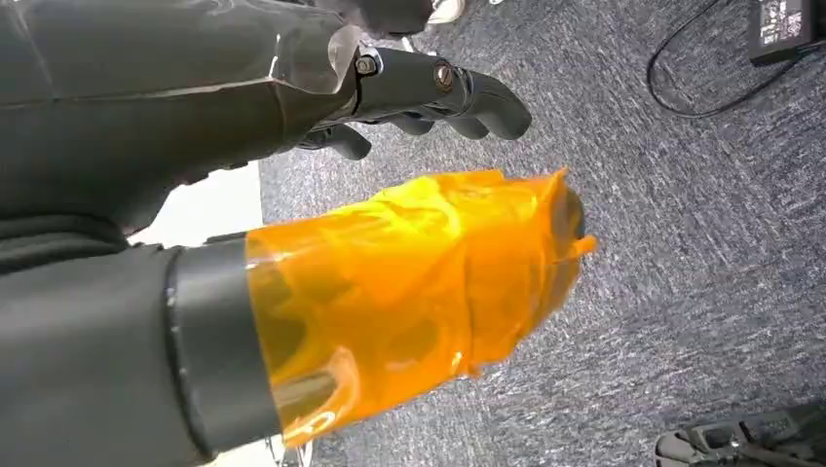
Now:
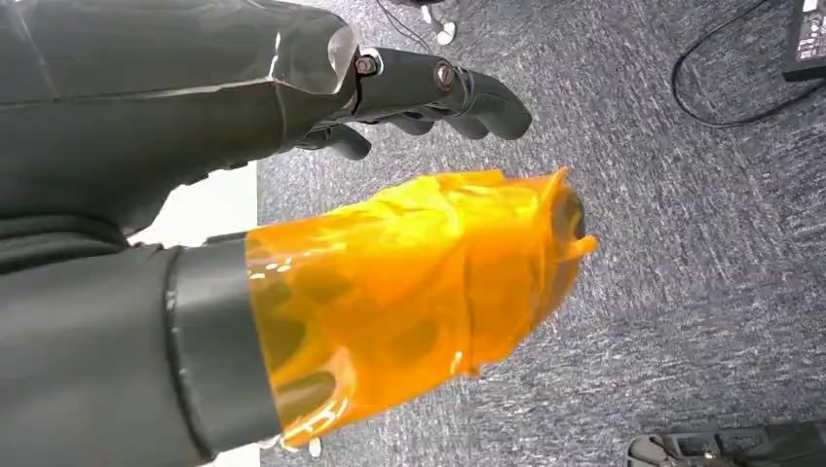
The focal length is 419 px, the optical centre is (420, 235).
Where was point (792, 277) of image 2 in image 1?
[792, 254]
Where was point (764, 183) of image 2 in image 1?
[750, 165]
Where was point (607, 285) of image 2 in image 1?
[612, 284]
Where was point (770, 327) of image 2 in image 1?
[779, 306]
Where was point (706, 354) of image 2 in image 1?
[720, 341]
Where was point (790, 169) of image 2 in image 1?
[773, 149]
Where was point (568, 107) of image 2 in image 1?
[552, 116]
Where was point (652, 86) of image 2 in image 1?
[629, 86]
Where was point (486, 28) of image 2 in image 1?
[466, 52]
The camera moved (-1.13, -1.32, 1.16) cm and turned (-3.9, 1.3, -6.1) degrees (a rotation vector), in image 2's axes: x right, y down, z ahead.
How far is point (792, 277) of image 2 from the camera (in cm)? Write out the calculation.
In image 1: (792, 254)
Lens distortion: small
Without the rotation = (792, 254) rotated by (3.9, -1.3, 6.1) degrees = (771, 263)
Shift in x = 771 - 792 = -21 px
Pixels from centre = 771 - 420 = 351 px
Depth = (focal length * move right - pixels from centre * move ahead) / shift = (419 * (-1.13) - 351 * 1.16) / (-21) = (-473.47 - 407.16) / (-21) = -880.63 / (-21) = 41.9 cm
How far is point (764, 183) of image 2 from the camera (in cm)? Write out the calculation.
In image 1: (750, 165)
Lens distortion: small
Without the rotation = (750, 165) rotated by (3.9, -1.3, 6.1) degrees = (745, 172)
Shift in x = 745 - 764 = -19 px
Pixels from centre = 745 - 420 = 325 px
Depth = (focal length * move right - pixels from centre * move ahead) / shift = (419 * (-1.13) - 325 * 1.16) / (-19) = (-473.47 - 377) / (-19) = -850.47 / (-19) = 44.8 cm
